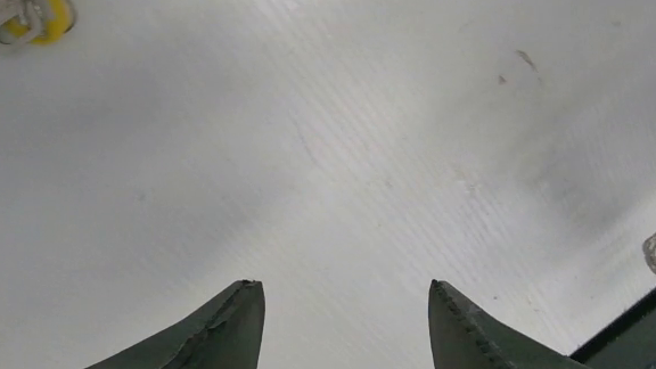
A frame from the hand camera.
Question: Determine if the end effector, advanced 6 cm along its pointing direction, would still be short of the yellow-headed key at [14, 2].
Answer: yes

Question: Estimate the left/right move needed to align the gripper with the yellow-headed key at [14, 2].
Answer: left: 119 mm

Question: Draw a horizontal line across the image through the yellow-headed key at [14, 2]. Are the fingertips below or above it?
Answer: below

